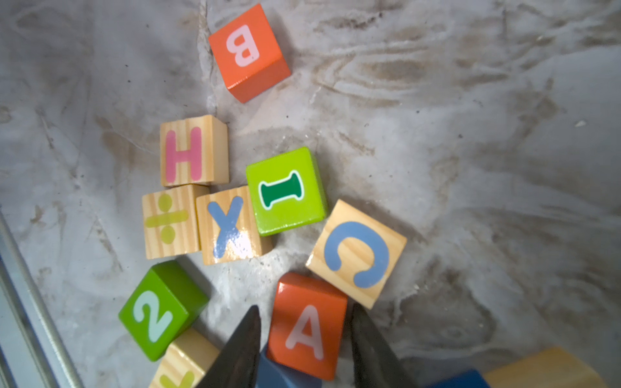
### To put the green block located at (167,302) on the opposite side of the plain light blue block located at (275,372) in the camera's view, should it be moved right or left? Format: JSON
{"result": "right"}

### Would moving the green block located at (167,302) leftward in the camera view bring it horizontally closer to the plain light blue block located at (275,372)? Format: JSON
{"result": "no"}

